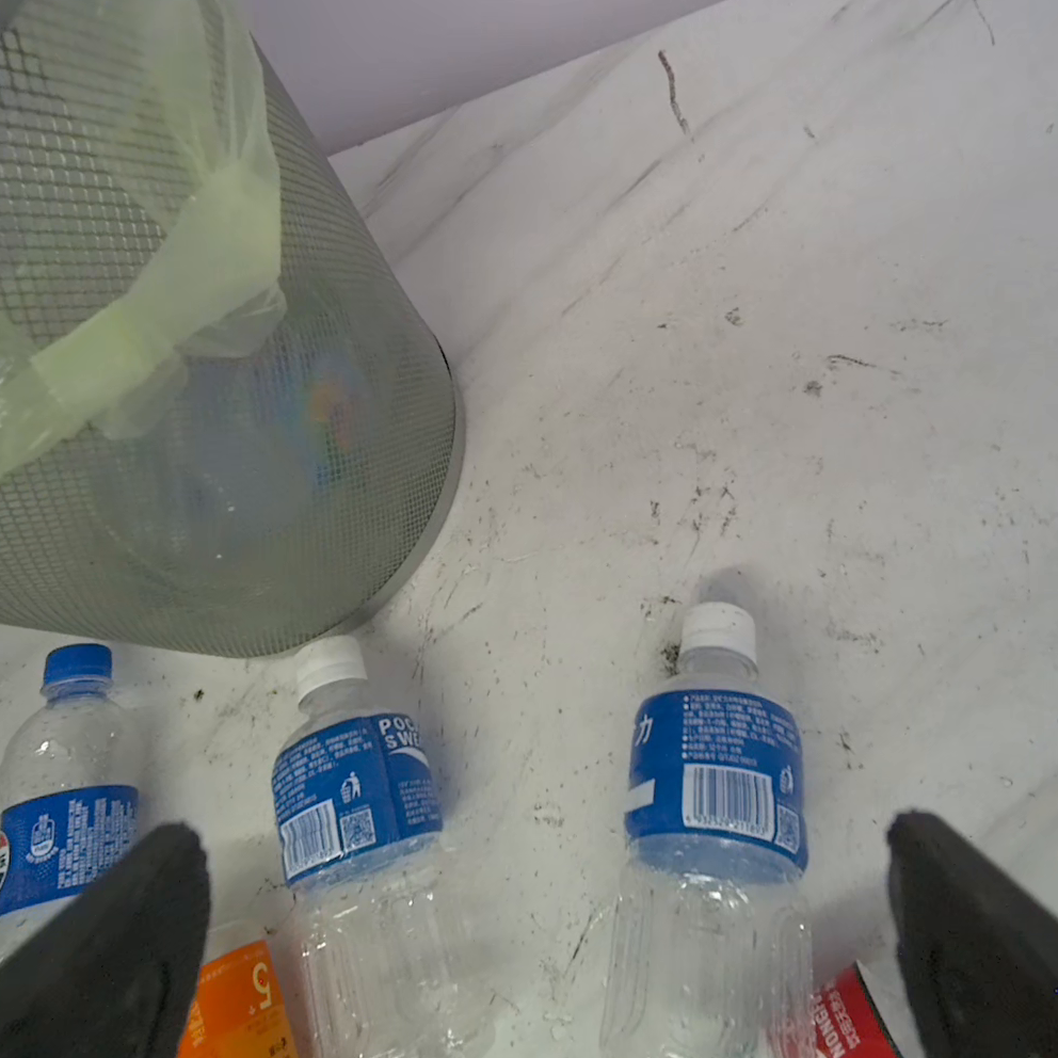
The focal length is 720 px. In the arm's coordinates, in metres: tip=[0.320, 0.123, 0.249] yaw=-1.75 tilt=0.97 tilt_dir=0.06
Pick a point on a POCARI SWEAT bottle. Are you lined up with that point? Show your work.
POCARI SWEAT bottle: at (709, 967)
Where the gripper would land if it went straight down: (696, 835)
Error right in the image ≈ -0.002 m
Error up in the image ≈ -0.036 m
Image right, in the arm's axes = (cos(yaw), sin(yaw)) = (cos(-1.75), sin(-1.75)) = (-0.178, -0.984)
Image up, in the arm's axes = (-sin(yaw), cos(yaw)) = (0.984, -0.178)
Move = error right × image right + error up × image up = -0.002 × (-0.178, -0.984) + (-0.036) × (0.984, -0.178) = (-0.035, 0.008) m
New position = tip + move = (0.320, 0.123) + (-0.035, 0.008) = (0.285, 0.131) m
Distance to move = √((-0.035)² + 0.008²) = 0.036 m
Lined up (within 0.02 m)? 0.036 ≥ 0.02, so no
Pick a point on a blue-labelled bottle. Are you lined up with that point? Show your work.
Blue-labelled bottle: at (76, 750)
Where the gripper would land if it went straight down: (696, 835)
Error right in the image ≈ -0.288 m
Error up in the image ≈ 0.033 m
Image right, in the arm's axes = (cos(yaw), sin(yaw)) = (cos(-1.75), sin(-1.75)) = (-0.178, -0.984)
Image up, in the arm's axes = (-sin(yaw), cos(yaw)) = (0.984, -0.178)
Move = error right × image right + error up × image up = -0.288 × (-0.178, -0.984) + 0.033 × (0.984, -0.178) = (0.084, 0.278) m
New position = tip + move = (0.320, 0.123) + (0.084, 0.278) = (0.404, 0.401) m
Distance to move = √(0.084² + 0.278²) = 0.290 m
Lined up (within 0.02 m)? 0.290 ≥ 0.02, so no
